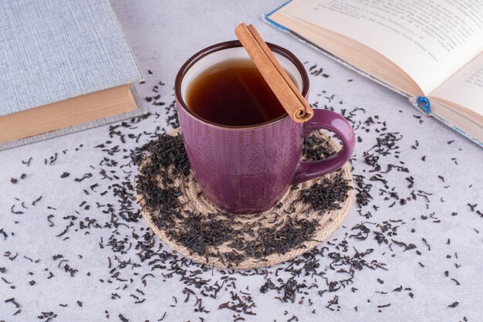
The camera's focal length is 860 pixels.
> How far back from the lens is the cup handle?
Around 59.2 centimeters.
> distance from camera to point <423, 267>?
Around 59.8 centimeters.
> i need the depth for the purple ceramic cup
Around 54.9 centimeters.
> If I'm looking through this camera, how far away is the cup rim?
Around 58.3 centimeters.
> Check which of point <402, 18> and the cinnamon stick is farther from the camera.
Point <402, 18>.
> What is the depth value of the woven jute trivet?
Around 60.3 centimeters.
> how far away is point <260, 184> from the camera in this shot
Around 58.2 centimeters.
